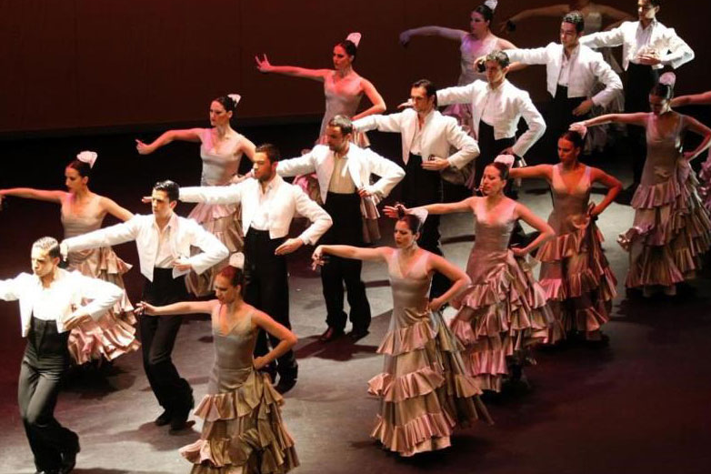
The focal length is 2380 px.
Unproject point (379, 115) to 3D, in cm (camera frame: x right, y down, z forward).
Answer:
(16, -79, 1539)

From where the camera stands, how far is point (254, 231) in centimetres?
1304

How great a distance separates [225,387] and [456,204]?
243 centimetres

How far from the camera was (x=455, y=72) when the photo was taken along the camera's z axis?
24.0m

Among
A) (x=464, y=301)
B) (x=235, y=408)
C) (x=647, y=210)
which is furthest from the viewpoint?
(x=647, y=210)

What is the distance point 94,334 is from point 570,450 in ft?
9.73

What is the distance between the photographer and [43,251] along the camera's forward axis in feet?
37.2

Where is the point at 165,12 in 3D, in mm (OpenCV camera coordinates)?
(-1769, -2096, 22244)

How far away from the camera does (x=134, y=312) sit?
44.7ft

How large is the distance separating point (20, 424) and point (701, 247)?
4.82 meters

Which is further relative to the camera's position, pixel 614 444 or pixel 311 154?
pixel 311 154

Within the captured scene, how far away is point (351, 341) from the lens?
46.7ft

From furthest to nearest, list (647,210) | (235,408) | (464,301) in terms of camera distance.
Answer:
(647,210) → (464,301) → (235,408)

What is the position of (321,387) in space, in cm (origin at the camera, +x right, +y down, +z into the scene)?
(-19, 82, 1307)

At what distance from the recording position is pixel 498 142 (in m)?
15.9

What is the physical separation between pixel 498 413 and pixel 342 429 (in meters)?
0.88

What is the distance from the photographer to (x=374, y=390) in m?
11.6

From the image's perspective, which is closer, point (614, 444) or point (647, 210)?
point (614, 444)

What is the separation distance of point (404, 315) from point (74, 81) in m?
10.8

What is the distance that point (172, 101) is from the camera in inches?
886

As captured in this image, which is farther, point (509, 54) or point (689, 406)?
point (509, 54)

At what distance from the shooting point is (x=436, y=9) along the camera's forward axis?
2345 centimetres

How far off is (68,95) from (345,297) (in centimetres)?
677
